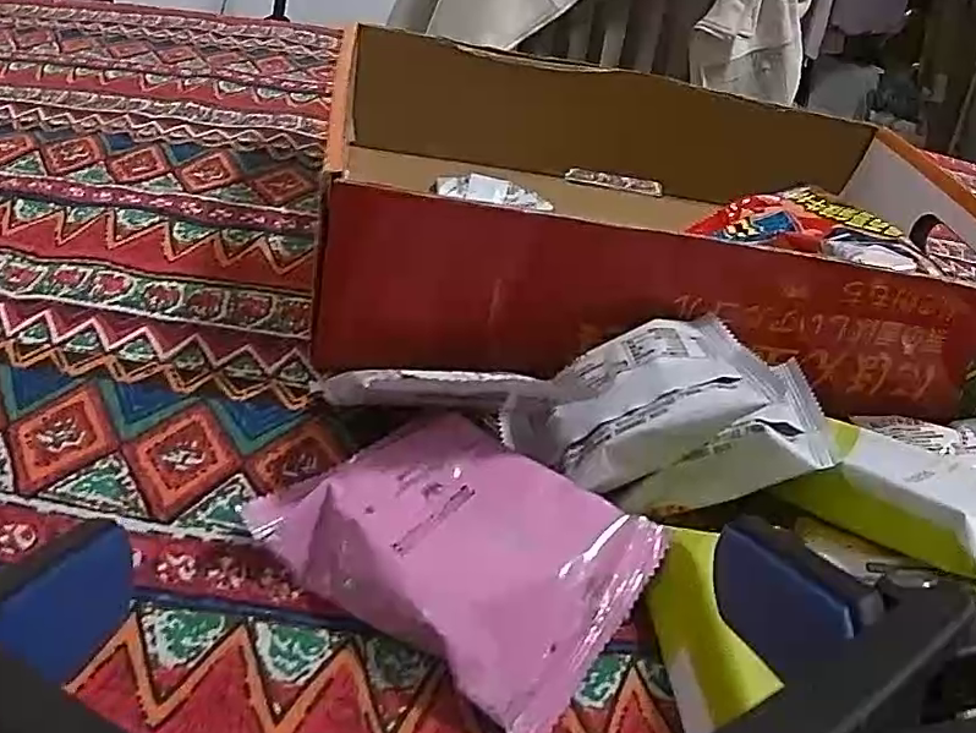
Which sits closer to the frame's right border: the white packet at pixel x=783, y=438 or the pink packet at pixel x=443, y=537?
the white packet
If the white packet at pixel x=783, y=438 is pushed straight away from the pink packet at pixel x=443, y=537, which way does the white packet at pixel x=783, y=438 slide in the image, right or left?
right
